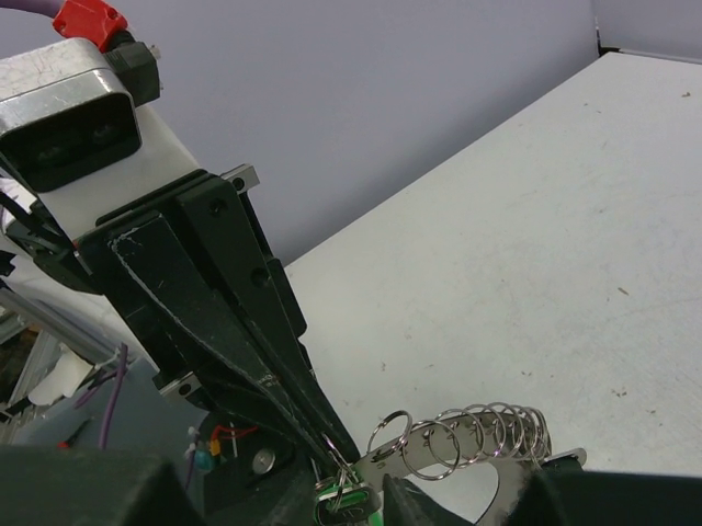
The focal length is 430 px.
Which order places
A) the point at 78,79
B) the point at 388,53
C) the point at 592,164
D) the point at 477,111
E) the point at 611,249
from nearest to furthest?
the point at 78,79, the point at 611,249, the point at 592,164, the point at 388,53, the point at 477,111

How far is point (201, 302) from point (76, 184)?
58 mm

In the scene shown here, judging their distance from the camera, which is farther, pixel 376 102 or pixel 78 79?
pixel 376 102

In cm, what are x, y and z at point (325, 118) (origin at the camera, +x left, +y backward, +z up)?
(3.8, -69.8, 23.1)

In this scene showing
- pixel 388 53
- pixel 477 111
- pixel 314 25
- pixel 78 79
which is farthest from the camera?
pixel 477 111

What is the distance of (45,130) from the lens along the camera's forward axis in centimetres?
12.4

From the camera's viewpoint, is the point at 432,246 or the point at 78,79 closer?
the point at 78,79

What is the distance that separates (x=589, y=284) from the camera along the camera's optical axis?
43.1cm

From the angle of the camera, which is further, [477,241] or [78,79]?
[477,241]

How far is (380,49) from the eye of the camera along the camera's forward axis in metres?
0.67

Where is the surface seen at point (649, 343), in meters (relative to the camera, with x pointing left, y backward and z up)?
(-0.259, -0.368, -0.071)

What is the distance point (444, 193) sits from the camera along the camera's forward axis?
64.2cm

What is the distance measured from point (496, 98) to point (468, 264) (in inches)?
16.25

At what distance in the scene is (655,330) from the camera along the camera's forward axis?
1.223 feet

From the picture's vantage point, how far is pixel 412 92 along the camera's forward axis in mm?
724

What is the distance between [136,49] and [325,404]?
0.14 metres

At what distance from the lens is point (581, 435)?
1.146 feet

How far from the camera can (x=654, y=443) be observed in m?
0.32

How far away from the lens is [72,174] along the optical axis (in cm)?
14.2

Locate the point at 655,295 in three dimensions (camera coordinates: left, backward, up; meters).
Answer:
(-0.281, -0.392, -0.031)

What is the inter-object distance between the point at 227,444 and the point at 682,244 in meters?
0.54

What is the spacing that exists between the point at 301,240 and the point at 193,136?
26.3cm

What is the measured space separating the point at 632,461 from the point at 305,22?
2.084 feet
